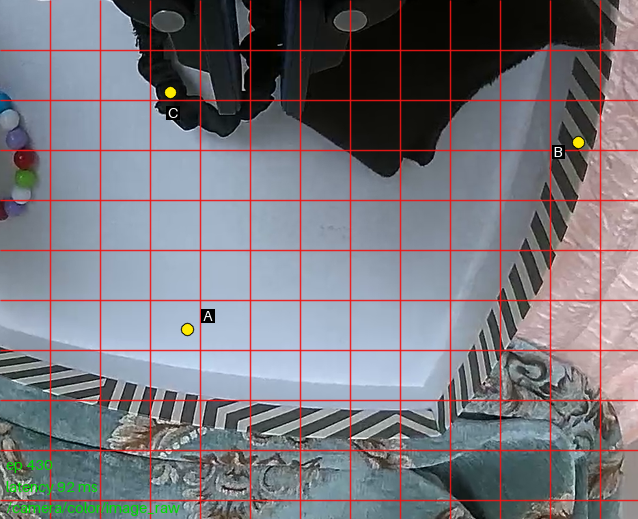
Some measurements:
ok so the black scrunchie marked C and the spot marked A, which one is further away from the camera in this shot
the spot marked A
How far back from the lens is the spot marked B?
approx. 13.1 cm
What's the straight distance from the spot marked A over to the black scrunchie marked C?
approx. 11.7 cm
